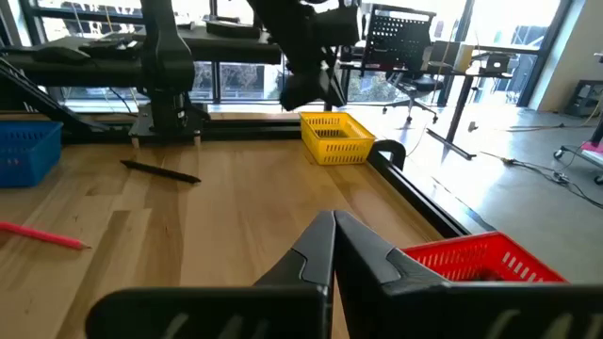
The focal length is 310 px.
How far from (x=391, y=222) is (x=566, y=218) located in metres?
2.33

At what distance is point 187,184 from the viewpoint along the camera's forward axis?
0.45 m

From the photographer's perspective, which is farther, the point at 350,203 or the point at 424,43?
the point at 424,43

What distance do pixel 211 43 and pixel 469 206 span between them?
1.91 meters

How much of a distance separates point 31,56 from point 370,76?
125.77 inches

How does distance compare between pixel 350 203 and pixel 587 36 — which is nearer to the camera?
pixel 350 203

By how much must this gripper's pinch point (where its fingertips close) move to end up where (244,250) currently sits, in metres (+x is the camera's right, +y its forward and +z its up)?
(-0.081, 0.234, -0.072)

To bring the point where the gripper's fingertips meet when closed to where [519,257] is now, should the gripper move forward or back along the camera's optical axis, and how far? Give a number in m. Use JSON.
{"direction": "forward", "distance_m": 0.189}

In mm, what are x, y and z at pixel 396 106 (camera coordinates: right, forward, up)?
(1096, 3771, 775)

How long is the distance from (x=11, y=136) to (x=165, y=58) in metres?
0.25

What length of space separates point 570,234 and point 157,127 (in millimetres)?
2376

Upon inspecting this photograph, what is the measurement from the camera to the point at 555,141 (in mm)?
3452

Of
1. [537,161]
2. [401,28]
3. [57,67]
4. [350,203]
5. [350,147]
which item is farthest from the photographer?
[537,161]

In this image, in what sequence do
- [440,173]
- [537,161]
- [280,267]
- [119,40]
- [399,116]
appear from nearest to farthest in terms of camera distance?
[280,267]
[119,40]
[440,173]
[537,161]
[399,116]

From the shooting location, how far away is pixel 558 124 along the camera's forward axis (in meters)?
4.11

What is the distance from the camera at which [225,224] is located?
1.247 feet

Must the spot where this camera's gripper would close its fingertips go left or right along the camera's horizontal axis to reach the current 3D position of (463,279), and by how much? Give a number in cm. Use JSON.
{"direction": "right", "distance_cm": 15.3}

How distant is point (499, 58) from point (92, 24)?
363.4 centimetres

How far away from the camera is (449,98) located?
379.8 centimetres

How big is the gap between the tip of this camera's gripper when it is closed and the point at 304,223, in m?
0.29

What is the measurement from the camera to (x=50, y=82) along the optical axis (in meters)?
0.78

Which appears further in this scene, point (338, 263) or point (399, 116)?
point (399, 116)

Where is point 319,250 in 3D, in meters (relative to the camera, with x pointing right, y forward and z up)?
(0.003, 0.073, -0.020)

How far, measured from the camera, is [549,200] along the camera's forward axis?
7.381 feet

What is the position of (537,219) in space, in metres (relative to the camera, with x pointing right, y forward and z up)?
(1.522, 2.001, -0.333)

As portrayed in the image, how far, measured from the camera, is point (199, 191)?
1.439 feet

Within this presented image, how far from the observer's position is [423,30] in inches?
87.57
